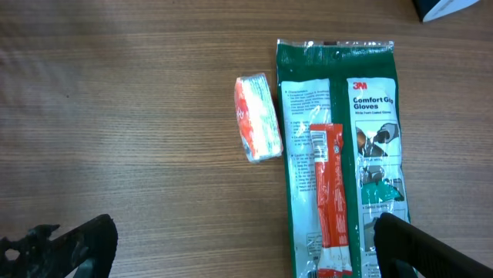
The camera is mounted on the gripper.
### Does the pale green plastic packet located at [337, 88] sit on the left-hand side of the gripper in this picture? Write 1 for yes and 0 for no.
0

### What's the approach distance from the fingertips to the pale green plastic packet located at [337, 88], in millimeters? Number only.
190

